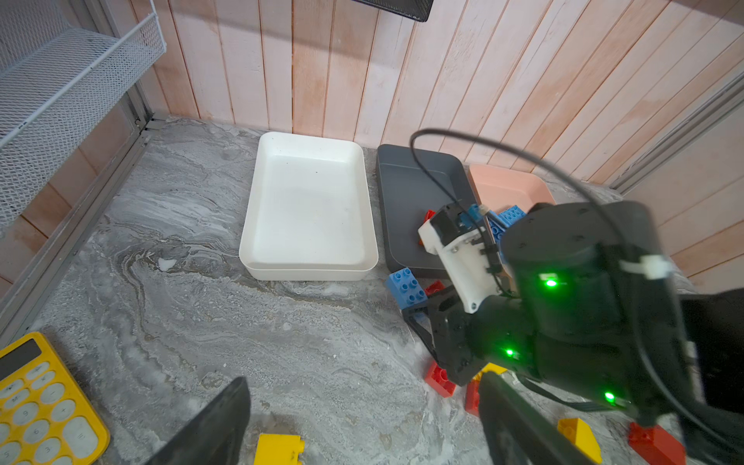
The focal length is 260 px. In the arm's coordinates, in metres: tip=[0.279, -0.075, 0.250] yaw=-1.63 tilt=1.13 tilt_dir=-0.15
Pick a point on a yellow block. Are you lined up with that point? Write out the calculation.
Yellow block: at (280, 449)
Where the gripper would land if it went straight down: (318, 435)
Error right in the picture ≈ -0.036 m
Error up in the picture ≈ -0.012 m
Picture right, in the arm's axes = (cos(yaw), sin(yaw)) = (cos(-1.63), sin(-1.63)) = (-0.059, -0.998)
Picture up, in the arm's axes = (-sin(yaw), cos(yaw)) = (0.998, -0.059)
Move = error right × picture right + error up × picture up = -0.036 × (-0.059, -0.998) + (-0.012) × (0.998, -0.059) = (-0.010, 0.037) m
Target = tip + move = (0.279, -0.075) + (-0.010, 0.037) = (0.269, -0.038) m
Distance to move = √((-0.010)² + 0.037²) = 0.038 m
Lined up (within 0.02 m)? 0.038 ≥ 0.02, so no
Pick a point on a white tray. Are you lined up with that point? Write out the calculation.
White tray: at (308, 229)
Where the gripper would land if it went straight down: (318, 435)
Error right in the picture ≈ -0.042 m
Error up in the picture ≈ 0.252 m
Picture right, in the arm's axes = (cos(yaw), sin(yaw)) = (cos(-1.63), sin(-1.63)) = (-0.059, -0.998)
Picture up, in the arm's axes = (-sin(yaw), cos(yaw)) = (0.998, -0.059)
Move = error right × picture right + error up × picture up = -0.042 × (-0.059, -0.998) + 0.252 × (0.998, -0.059) = (0.254, 0.027) m
Target = tip + move = (0.279, -0.075) + (0.254, 0.027) = (0.533, -0.048) m
Distance to move = √(0.254² + 0.027²) = 0.255 m
Lined up (within 0.02 m)? 0.255 ≥ 0.02, so no
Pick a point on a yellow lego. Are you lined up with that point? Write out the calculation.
Yellow lego: at (574, 428)
Where the gripper would land if it went straight down: (318, 435)
Error right in the picture ≈ 0.304 m
Error up in the picture ≈ 0.005 m
Picture right, in the arm's axes = (cos(yaw), sin(yaw)) = (cos(-1.63), sin(-1.63)) = (-0.059, -0.998)
Picture up, in the arm's axes = (-sin(yaw), cos(yaw)) = (0.998, -0.059)
Move = error right × picture right + error up × picture up = 0.304 × (-0.059, -0.998) + 0.005 × (0.998, -0.059) = (-0.013, -0.304) m
Target = tip + move = (0.279, -0.075) + (-0.013, -0.304) = (0.266, -0.379) m
Distance to move = √((-0.013)² + (-0.304)²) = 0.304 m
Lined up (within 0.02 m)? 0.304 ≥ 0.02, so no
